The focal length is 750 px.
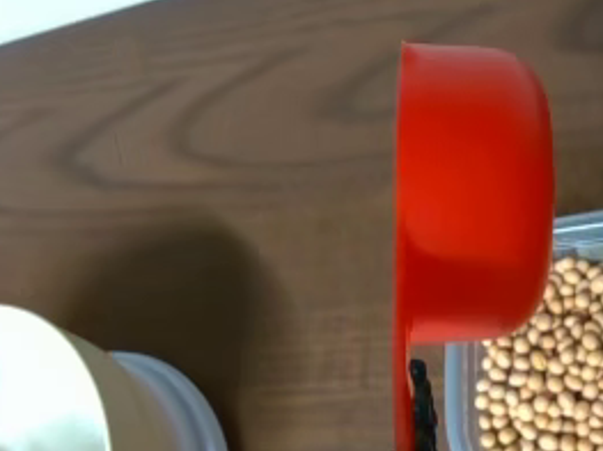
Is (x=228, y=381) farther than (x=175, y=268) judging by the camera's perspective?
No

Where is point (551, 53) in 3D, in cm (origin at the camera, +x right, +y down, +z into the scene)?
(12.9, -8.9, 37.7)

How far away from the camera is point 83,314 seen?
475 mm

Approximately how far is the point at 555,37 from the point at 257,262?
200 mm

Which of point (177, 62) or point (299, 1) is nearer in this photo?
point (299, 1)

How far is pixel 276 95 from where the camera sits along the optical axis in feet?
1.489

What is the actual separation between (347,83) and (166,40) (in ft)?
0.470

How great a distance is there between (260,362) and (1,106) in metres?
0.297

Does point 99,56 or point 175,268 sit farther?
point 99,56

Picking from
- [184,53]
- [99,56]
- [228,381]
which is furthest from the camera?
[99,56]

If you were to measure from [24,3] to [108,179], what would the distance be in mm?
142

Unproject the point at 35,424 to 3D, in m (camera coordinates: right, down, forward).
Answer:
(-0.140, 0.107, 0.409)

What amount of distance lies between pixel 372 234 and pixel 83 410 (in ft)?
0.576

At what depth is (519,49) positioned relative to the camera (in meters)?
0.386

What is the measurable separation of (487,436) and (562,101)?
0.182m

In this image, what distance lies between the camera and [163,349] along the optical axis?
0.438 metres

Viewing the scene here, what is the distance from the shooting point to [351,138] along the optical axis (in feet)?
1.374

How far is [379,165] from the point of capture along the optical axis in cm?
40.6

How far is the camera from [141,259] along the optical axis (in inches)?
18.34

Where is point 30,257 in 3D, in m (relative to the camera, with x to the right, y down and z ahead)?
(-0.174, 0.022, 0.511)

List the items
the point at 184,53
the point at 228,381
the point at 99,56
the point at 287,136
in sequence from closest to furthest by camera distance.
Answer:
the point at 228,381 < the point at 287,136 < the point at 184,53 < the point at 99,56

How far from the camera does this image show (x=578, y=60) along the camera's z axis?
1.209 ft

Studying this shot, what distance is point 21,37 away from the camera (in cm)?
58.0
